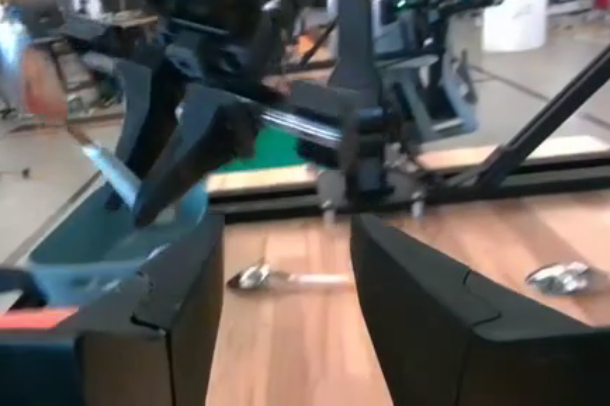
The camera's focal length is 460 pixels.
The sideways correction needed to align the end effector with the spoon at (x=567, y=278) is 26.9 cm right.
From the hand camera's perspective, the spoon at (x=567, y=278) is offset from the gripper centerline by 18.2 cm down.
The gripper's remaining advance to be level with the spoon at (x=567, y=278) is 24.3 cm.
